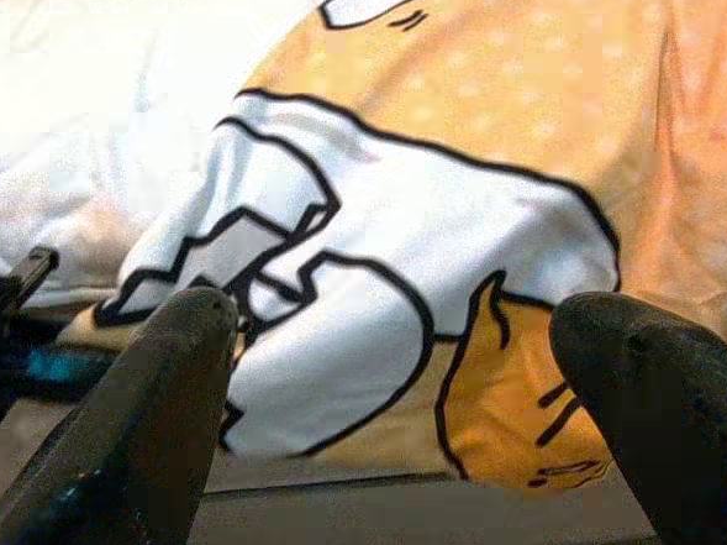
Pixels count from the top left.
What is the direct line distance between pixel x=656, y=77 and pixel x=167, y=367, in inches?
10.3 inches

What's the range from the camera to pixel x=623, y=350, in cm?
7.9 centimeters

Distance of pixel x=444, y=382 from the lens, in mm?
252 millimeters

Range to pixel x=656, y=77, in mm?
239 millimeters

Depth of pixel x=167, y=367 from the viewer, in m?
0.070 meters

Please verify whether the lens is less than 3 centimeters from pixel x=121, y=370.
no

